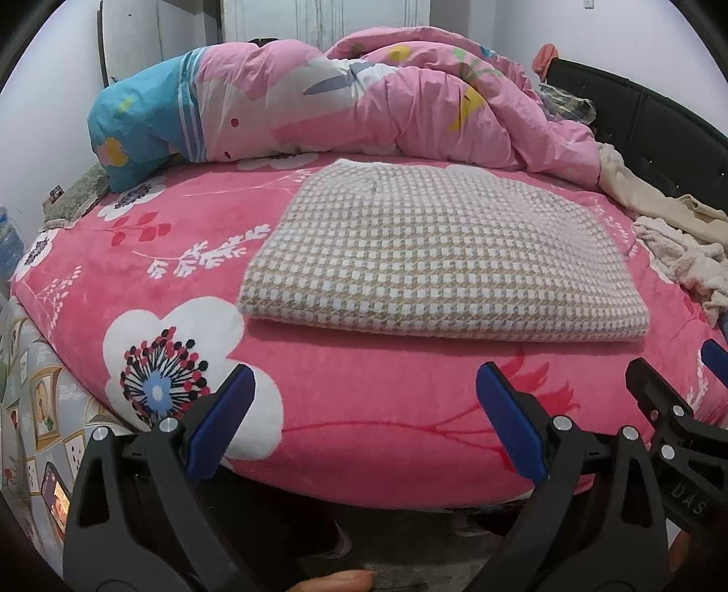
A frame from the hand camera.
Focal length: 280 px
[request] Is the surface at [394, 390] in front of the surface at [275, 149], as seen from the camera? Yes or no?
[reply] Yes
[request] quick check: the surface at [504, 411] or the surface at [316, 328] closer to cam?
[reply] surface at [504, 411]
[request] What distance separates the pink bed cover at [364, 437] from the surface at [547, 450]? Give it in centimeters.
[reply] 15.9
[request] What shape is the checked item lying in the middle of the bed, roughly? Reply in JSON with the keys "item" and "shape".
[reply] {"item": "checked cloth item", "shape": "rectangular"}
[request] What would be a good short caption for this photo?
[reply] Gripper facing a flowery bed
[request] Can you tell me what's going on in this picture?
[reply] A black gripper with blue pads is held in front of a bed with a floral cover, where a beige and white checked cloth item lies in front of a heaped, colourful quilt.
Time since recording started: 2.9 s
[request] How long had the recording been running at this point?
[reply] The recording had been running for 2.9 s.
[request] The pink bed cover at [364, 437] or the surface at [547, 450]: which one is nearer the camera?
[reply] surface at [547, 450]
